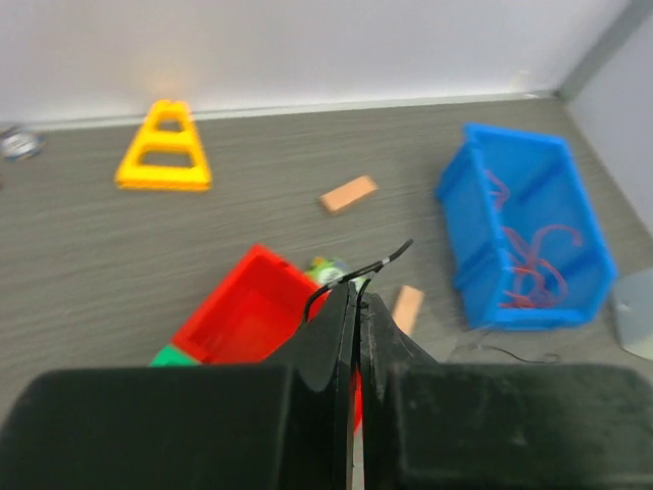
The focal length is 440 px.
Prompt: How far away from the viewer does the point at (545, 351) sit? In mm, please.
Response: around 533 millimetres

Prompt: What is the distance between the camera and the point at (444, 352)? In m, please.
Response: around 0.501 metres

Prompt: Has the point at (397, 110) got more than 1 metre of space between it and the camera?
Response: no

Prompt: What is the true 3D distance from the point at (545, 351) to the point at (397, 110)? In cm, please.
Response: around 41.0 centimetres

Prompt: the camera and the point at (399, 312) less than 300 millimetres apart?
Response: no

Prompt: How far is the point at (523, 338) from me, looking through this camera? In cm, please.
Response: around 53.4 centimetres

